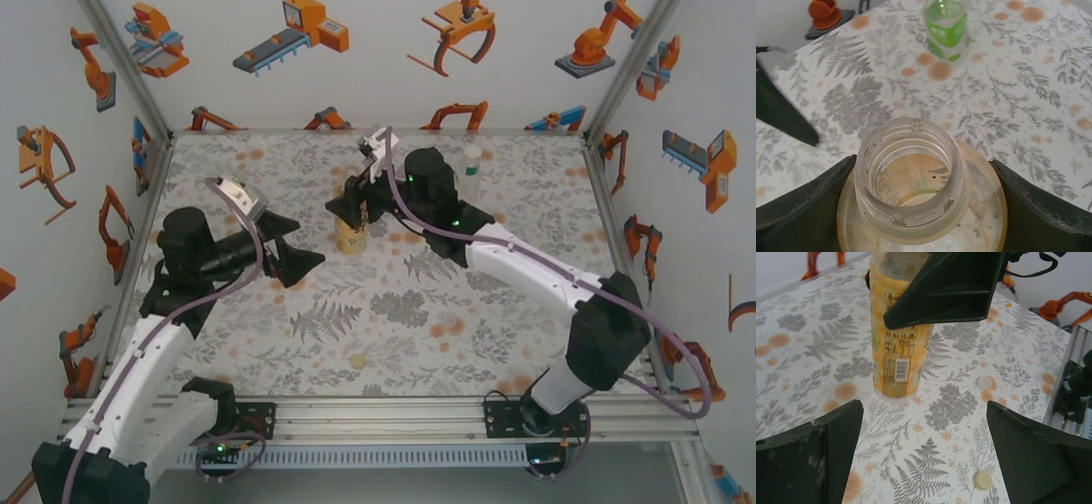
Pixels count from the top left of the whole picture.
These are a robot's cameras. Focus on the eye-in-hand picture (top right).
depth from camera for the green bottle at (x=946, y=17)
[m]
0.434 metres.
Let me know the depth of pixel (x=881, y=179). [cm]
12.1 centimetres.
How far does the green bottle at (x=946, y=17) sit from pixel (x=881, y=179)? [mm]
361 millimetres.
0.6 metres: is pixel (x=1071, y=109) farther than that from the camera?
No.
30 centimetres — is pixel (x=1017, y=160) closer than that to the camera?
No.
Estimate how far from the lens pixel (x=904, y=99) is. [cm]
50.6 centimetres.
